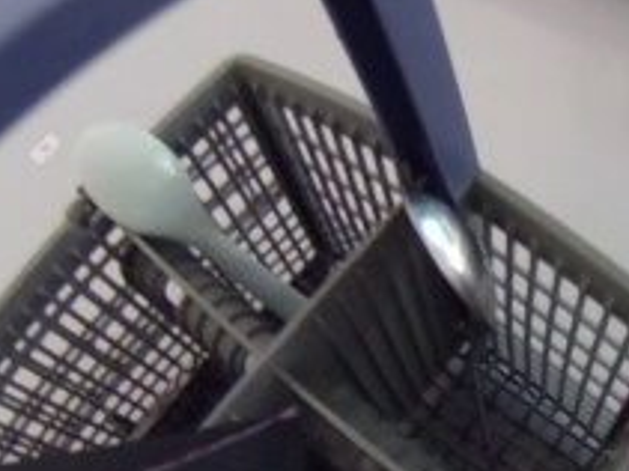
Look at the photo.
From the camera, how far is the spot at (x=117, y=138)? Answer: 0.184 m.
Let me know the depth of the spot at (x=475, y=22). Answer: 0.334 m.
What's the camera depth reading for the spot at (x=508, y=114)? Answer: 0.300 m.
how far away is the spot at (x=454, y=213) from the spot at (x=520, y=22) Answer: 0.210 m.
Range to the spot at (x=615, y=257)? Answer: 0.252 m.
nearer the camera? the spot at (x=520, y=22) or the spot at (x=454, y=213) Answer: The spot at (x=454, y=213).
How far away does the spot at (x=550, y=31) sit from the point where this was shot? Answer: 0.319 m.
